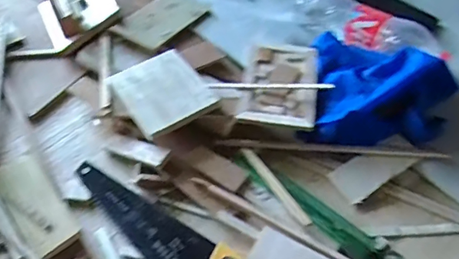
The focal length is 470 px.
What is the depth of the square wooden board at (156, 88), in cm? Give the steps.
Edges: (113, 105), (192, 68)
True size ≈ 14.9 cm
Apparent size = √((192 - 113)² + (105 - 68)²) = 87 px
Distance from the camera = focal length × true size / apparent size = 470 × 14.9 / 87 = 80.5 cm
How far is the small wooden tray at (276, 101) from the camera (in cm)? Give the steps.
Edges: (276, 45), (276, 125)
True size ≈ 14.2 cm
Apparent size = 125 - 45 = 80 px
Distance from the camera = focal length × true size / apparent size = 470 × 14.2 / 80 = 83.4 cm
